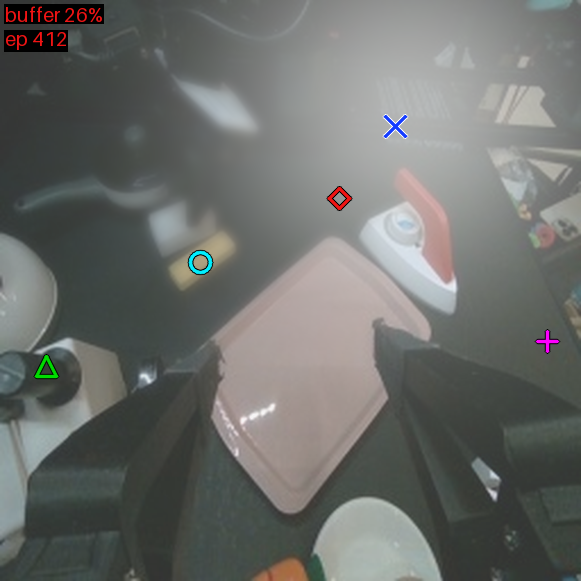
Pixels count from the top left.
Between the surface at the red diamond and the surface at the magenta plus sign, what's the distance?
Approximately 28.0 centimetres
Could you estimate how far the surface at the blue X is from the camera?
Approximately 57.4 centimetres
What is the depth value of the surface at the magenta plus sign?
Approximately 39.3 centimetres
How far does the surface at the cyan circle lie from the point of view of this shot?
Approximately 41.5 centimetres
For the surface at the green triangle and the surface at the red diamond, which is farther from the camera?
The surface at the red diamond
